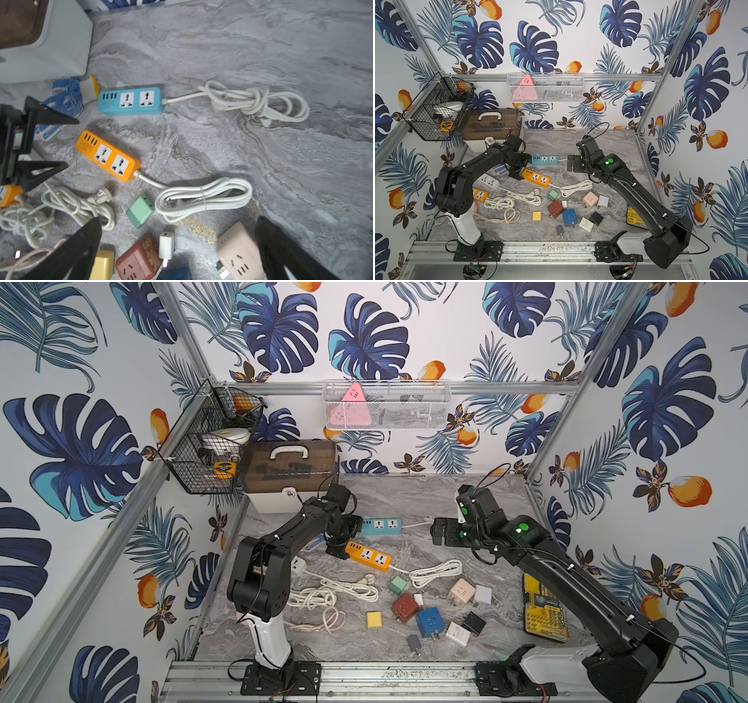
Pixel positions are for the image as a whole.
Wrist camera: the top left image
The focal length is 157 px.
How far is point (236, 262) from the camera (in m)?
0.235
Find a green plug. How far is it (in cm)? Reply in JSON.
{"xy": [140, 212], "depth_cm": 31.7}
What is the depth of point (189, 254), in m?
0.305
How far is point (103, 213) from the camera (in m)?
0.344
